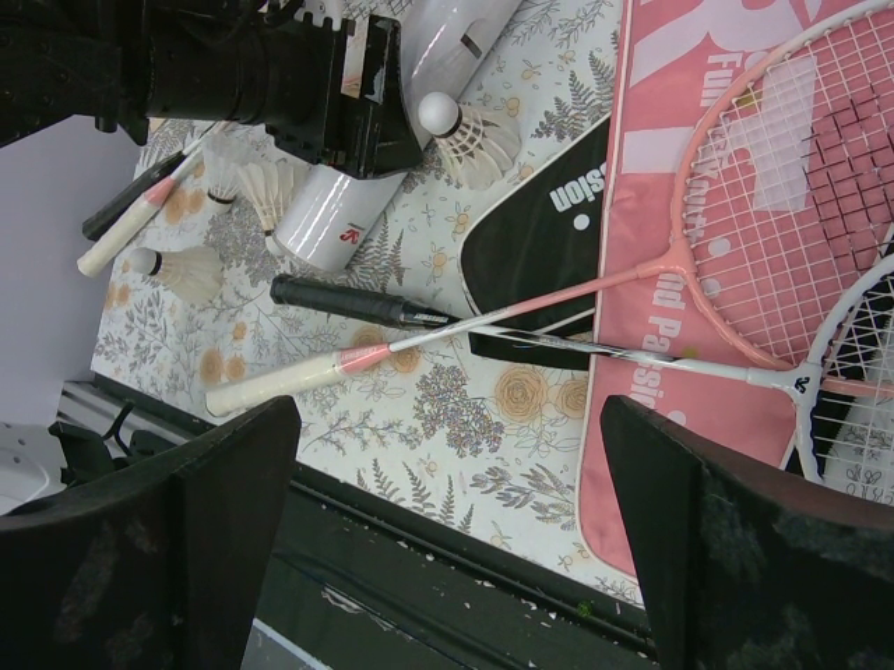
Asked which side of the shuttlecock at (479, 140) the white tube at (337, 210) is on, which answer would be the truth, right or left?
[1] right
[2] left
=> [2]
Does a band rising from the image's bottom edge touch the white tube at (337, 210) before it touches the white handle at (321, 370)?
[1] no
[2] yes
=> [1]
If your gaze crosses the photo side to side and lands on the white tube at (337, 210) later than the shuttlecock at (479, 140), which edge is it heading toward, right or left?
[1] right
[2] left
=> [2]
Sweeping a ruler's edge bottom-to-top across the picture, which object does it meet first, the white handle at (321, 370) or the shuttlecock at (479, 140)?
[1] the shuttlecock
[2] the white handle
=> [2]
